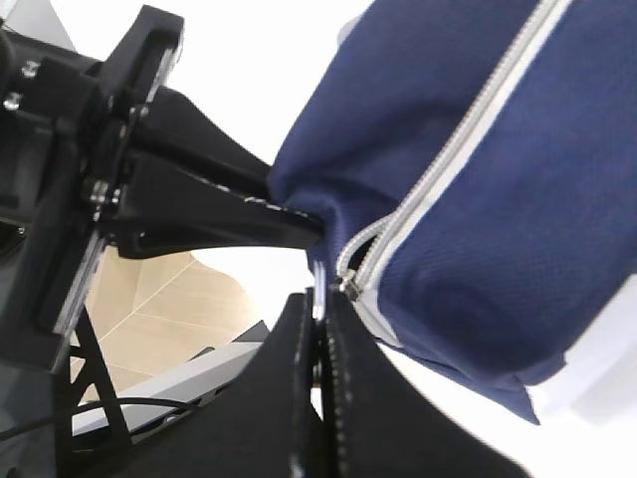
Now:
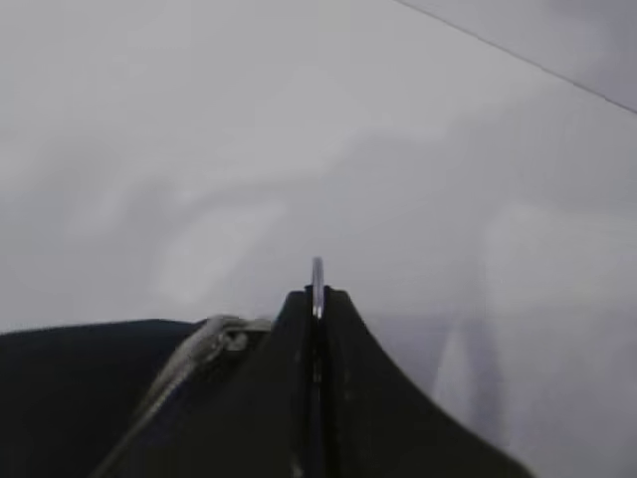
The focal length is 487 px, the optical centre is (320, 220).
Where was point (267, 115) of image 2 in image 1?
out of view
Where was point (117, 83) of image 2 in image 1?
out of view
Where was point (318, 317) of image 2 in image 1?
on the gripper
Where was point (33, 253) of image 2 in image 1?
out of view
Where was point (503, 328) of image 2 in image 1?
out of view
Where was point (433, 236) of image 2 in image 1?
out of view
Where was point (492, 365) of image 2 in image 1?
out of view
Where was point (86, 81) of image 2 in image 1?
out of view
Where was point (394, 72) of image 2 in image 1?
out of view
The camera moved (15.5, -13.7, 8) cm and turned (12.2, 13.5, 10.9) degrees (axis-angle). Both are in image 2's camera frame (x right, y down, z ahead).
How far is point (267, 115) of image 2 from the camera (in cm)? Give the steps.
In image 1: out of view, so can't triangulate
Depth by eye: about 38.0 cm
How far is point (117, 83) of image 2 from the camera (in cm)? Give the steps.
In image 1: out of view, so can't triangulate
Depth by eye: about 43.1 cm
